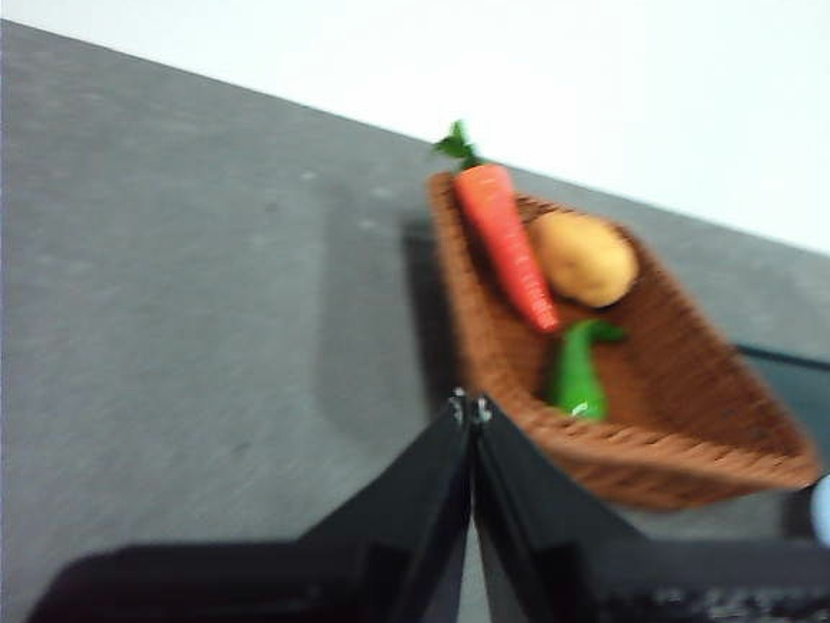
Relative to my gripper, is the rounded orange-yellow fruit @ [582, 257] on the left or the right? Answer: The rounded orange-yellow fruit @ [582, 257] is positioned to the gripper's right.
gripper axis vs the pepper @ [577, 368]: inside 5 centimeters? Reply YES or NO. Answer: NO
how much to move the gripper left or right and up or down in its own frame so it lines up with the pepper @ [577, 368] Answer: The alignment correction needed for the pepper @ [577, 368] in gripper coordinates is 5.9 centimeters right and 10.6 centimeters down.
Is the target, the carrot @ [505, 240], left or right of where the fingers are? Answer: To center on the carrot @ [505, 240], the arm must translate right.
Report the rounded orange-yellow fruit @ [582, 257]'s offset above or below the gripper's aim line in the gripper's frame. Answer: The up/down offset of the rounded orange-yellow fruit @ [582, 257] from the tool axis, in gripper coordinates, is 8.0 centimeters down.
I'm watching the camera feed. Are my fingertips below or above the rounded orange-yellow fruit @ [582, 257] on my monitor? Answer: In the image, the fingertips are below the rounded orange-yellow fruit @ [582, 257].
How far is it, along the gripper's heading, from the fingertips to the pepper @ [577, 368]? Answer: Only counting the approach direction, the pepper @ [577, 368] is forward of the fingertip plane by 22.9 centimeters.
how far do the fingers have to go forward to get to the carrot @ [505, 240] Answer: Depth-wise, along the approach, the carrot @ [505, 240] lies in front of the fingers by 34.1 centimeters.
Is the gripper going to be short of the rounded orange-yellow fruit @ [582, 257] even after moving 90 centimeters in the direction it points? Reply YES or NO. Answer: NO
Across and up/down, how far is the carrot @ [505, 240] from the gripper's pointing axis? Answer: The in-plane displacement from the gripper axis to the carrot @ [505, 240] amounts to 2.2 centimeters right and 6.2 centimeters down.
